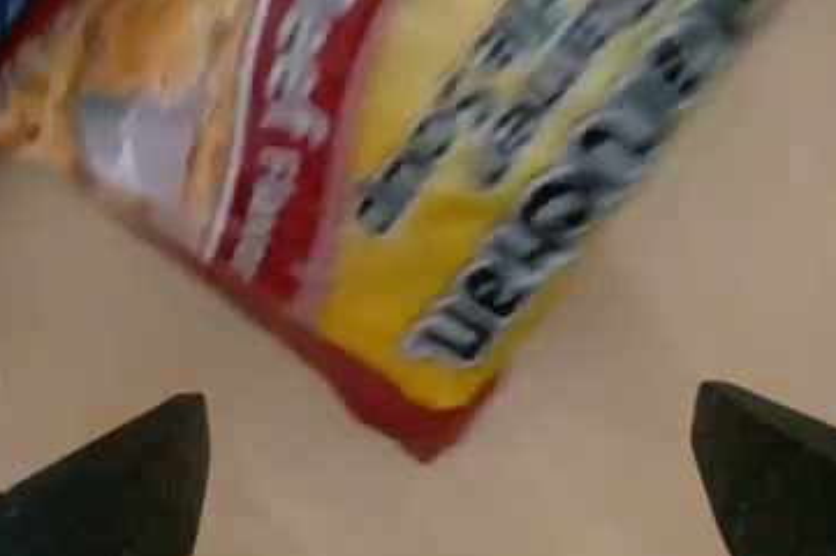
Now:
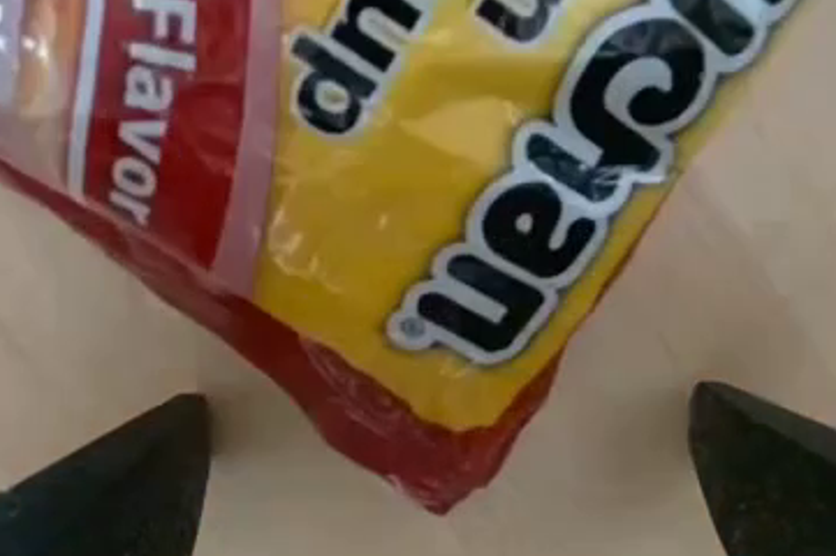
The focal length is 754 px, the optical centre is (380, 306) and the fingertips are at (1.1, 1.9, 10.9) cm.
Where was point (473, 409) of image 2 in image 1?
[450, 396]
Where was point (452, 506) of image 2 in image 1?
[435, 458]
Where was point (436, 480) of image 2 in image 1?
[425, 442]
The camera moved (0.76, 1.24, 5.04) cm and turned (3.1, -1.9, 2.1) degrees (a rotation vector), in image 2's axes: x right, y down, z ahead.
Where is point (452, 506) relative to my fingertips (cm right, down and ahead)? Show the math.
In image 1: (435, 458)
Lens distortion: small, but the parallax is too slight for a reliable depth
Estimated depth ≈ 11.4 cm
Right of the camera = (x − centre x) × depth / focal length = (452 − 380) × 11.4 / 754 = 1.1 cm
Down from the camera = (y − centre y) × depth / focal length = (506 − 306) × 11.4 / 754 = 3.0 cm
From the fingertips = (right, down, depth) − fingertips = (1.1, 3.0, 11.4) − (1.1, 1.9, 10.9) = (0.0, 1.1, 0.5) cm
If I closed now, would that point be between the fingertips? maybe
